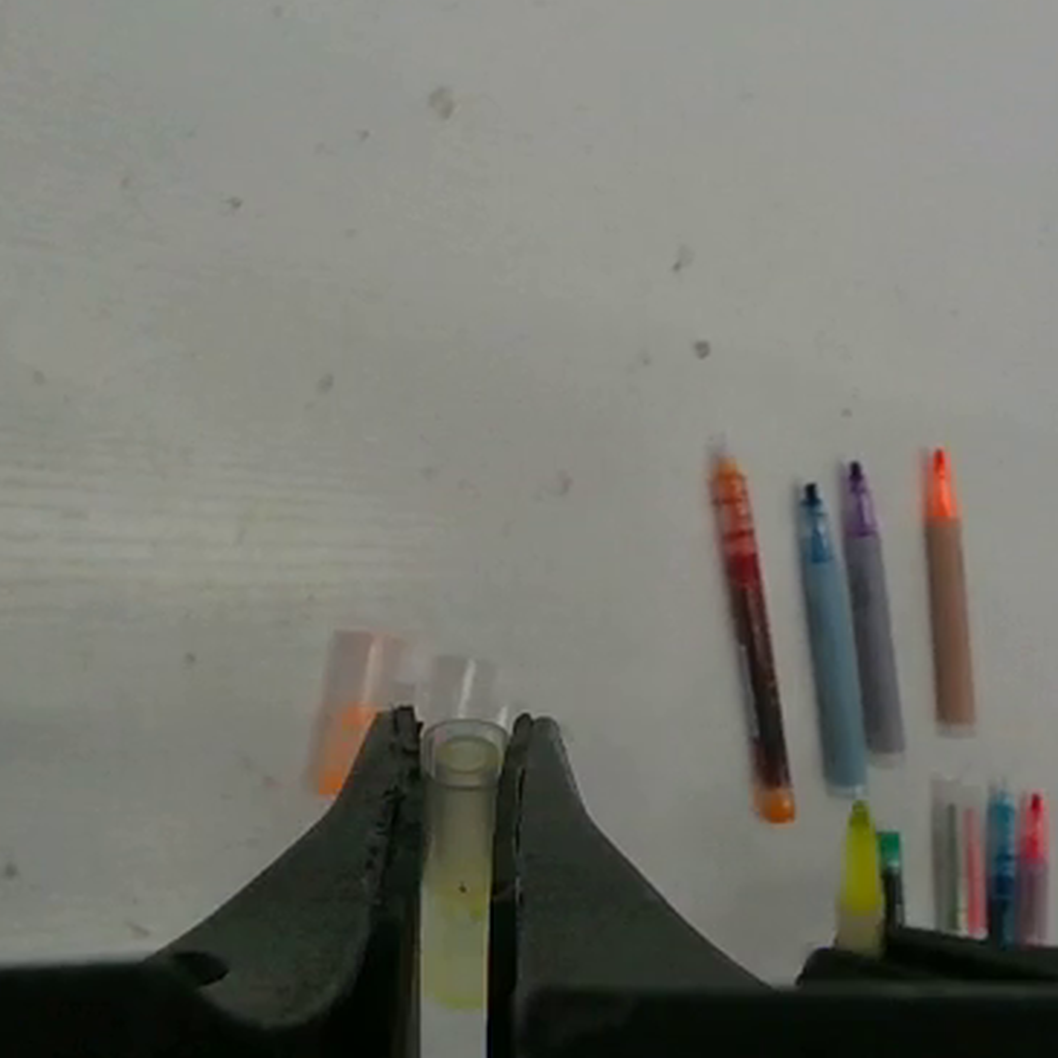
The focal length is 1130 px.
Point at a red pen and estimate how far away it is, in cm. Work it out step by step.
Position in the image: (775, 801)
Edges: (726, 455), (777, 822)
Span in pixels = sqrt((777 - 726)^2 + (822 - 455)^2) = 371 px
Real span ≈ 11.6 cm
Depth = focal length * real span / span in pixels = 1130 * 11.6 / 371 = 35.3 cm
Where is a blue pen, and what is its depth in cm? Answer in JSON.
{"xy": [827, 589], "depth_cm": 36.8}
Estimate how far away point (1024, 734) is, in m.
0.45
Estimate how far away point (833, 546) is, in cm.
36.9
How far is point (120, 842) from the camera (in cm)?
23.7
